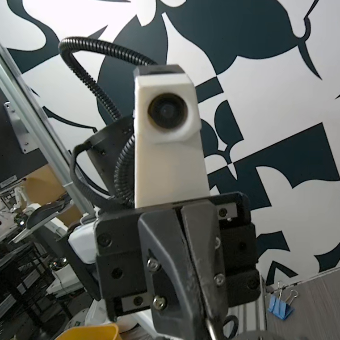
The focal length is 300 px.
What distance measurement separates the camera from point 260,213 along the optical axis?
2.217 feet

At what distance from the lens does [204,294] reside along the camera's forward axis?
12.0 centimetres

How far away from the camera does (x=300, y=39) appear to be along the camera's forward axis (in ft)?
1.79

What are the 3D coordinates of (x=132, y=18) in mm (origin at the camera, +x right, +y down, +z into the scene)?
(-65, -272, 613)

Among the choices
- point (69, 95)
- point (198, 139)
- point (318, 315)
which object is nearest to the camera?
point (198, 139)

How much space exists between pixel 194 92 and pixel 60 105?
1.948ft

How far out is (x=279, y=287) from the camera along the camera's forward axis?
0.72 meters

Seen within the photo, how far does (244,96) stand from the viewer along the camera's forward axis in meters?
0.60

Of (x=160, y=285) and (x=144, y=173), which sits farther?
(x=144, y=173)

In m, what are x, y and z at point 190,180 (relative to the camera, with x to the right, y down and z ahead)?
(0.015, 0.007, 0.199)

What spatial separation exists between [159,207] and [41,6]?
0.61 m

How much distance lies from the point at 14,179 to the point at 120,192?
24.01 inches

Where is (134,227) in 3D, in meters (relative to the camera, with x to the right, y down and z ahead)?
(-0.018, 0.031, 0.182)

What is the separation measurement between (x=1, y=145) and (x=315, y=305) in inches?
29.55

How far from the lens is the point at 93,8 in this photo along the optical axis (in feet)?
2.06

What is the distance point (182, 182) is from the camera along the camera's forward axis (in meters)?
0.20

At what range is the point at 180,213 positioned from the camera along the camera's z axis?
0.588 ft

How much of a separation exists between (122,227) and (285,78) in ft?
1.67

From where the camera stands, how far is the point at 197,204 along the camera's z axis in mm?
178

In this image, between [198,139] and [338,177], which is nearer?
[198,139]

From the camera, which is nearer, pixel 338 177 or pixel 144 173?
pixel 144 173

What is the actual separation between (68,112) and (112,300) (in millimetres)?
574

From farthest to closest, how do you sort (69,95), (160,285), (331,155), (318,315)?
(69,95)
(331,155)
(318,315)
(160,285)
